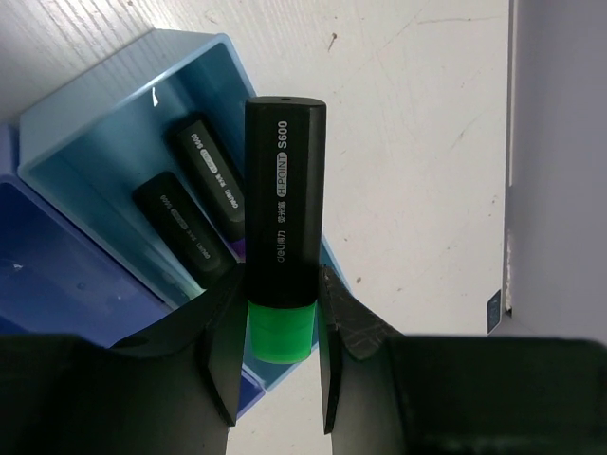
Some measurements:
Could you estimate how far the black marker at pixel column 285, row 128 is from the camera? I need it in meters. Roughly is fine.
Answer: 0.11 meters.
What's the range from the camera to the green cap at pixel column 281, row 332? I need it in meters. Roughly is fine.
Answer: 0.14 meters.
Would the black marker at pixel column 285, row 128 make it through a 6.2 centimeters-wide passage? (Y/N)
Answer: Y.
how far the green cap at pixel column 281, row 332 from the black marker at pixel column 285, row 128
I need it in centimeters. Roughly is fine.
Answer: 7 centimeters.
